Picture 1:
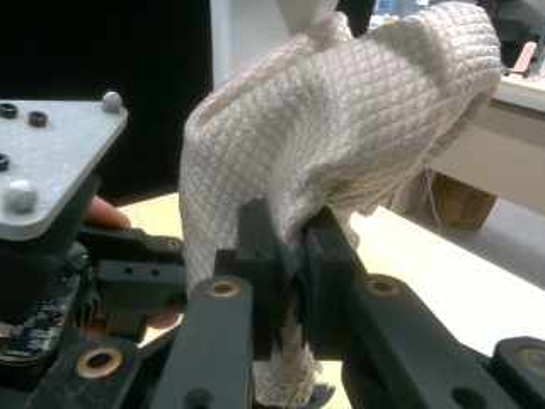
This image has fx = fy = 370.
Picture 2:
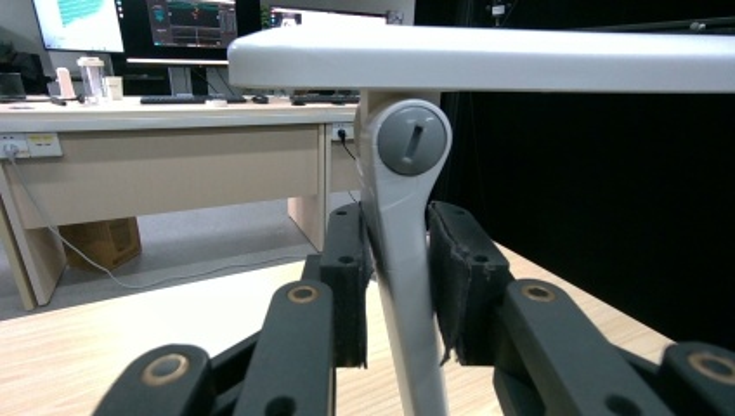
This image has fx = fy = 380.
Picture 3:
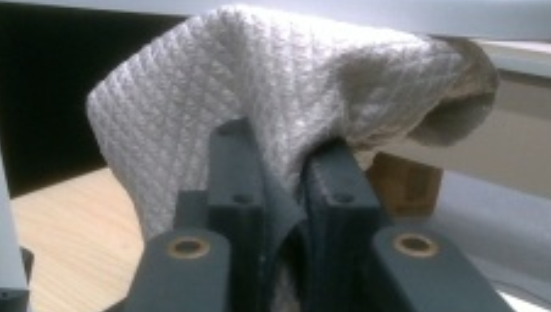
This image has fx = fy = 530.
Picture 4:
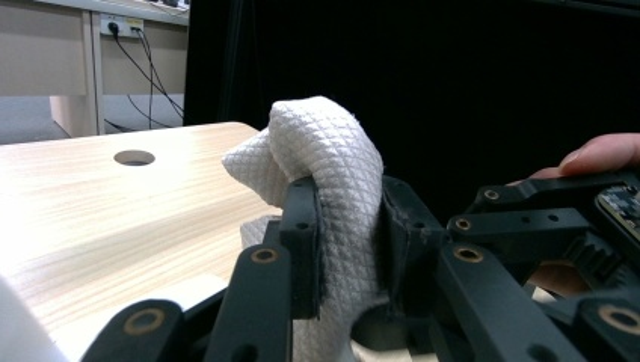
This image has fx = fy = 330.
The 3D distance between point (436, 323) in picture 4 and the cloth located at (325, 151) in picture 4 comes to 5.2 cm.
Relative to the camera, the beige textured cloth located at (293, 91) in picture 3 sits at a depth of 8.8 cm.
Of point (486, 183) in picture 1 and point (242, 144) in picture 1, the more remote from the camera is point (486, 183) in picture 1.
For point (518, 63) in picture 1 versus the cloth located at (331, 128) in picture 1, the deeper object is point (518, 63) in picture 1.
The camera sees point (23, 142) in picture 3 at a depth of 127.7 cm.
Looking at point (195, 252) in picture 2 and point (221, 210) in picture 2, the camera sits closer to point (195, 252) in picture 2.
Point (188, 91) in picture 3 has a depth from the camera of 10.0 cm.
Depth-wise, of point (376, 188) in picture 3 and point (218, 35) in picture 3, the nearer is point (218, 35) in picture 3.
